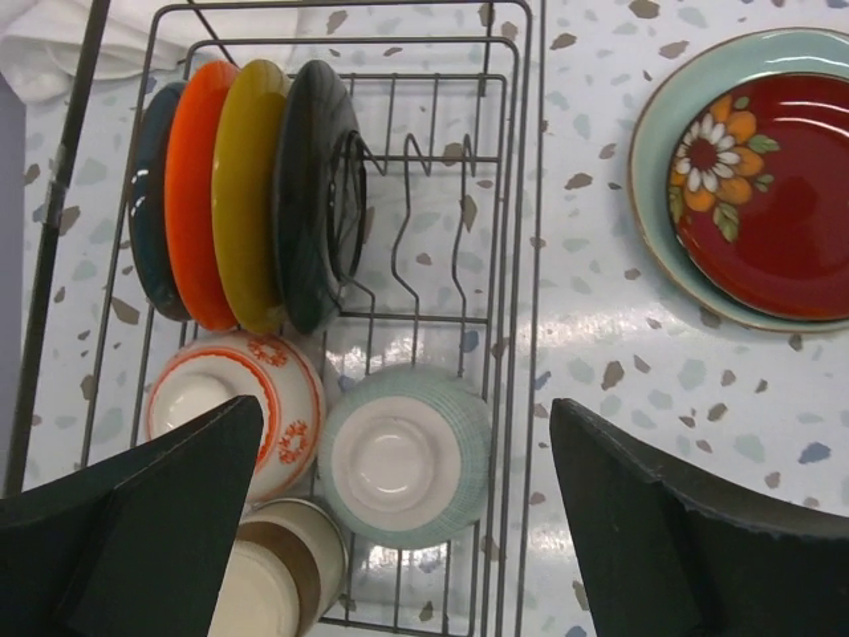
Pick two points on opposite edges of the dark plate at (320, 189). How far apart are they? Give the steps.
Actual size: about 13.8 cm
Edges: (314, 331), (324, 63)
Size in the image = sqrt((324 - 314)^2 + (331 - 63)^2) = 268 px
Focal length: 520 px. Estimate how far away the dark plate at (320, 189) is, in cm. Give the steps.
Distance from the camera = focal length * actual size / size in the image = 520 * 13.8 / 268 = 26.8 cm
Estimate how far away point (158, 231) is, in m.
0.249
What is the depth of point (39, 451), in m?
0.377
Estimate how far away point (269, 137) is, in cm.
24.8
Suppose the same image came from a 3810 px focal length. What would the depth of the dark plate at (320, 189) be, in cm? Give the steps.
Distance from the camera = focal length * actual size / size in the image = 3810 * 13.8 / 268 = 196.2 cm
